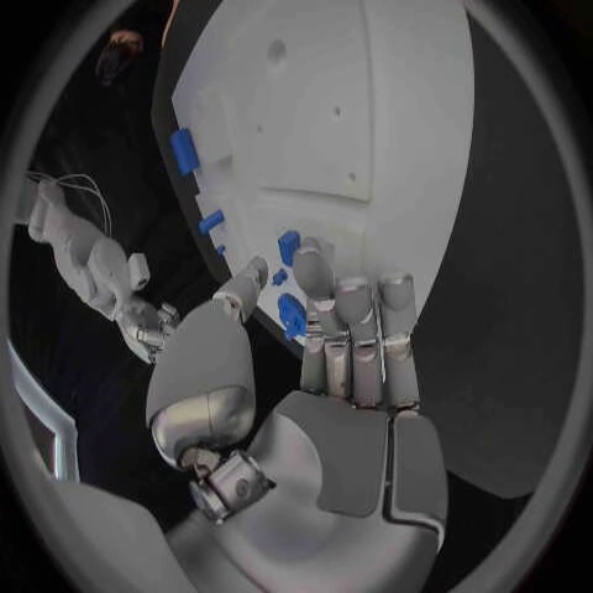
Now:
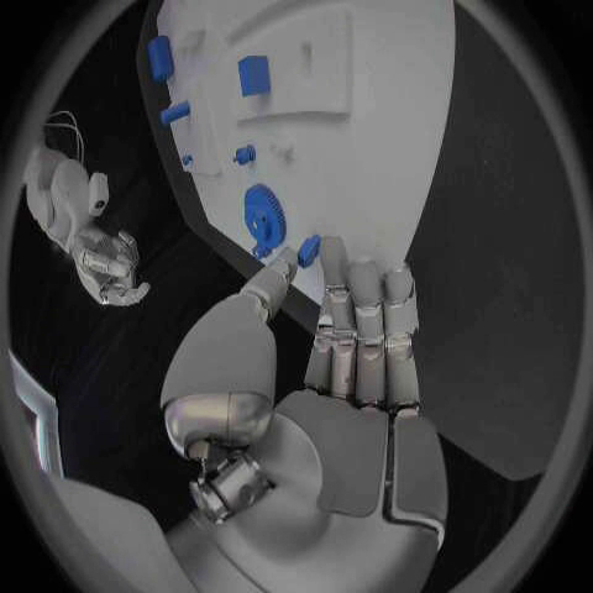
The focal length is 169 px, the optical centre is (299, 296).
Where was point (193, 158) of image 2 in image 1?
[226, 248]
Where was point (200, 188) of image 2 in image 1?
[230, 262]
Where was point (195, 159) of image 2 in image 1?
[228, 249]
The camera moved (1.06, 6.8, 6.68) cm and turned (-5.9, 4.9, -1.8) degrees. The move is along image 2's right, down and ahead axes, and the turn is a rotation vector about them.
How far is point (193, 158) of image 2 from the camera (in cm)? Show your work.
Same point in image 1: (226, 248)
Lens distortion: too large to triangulate
Depth ≈ 19.7 cm
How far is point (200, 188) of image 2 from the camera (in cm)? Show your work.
Same point in image 1: (230, 262)
Lens distortion: too large to triangulate
Depth ≈ 27.8 cm
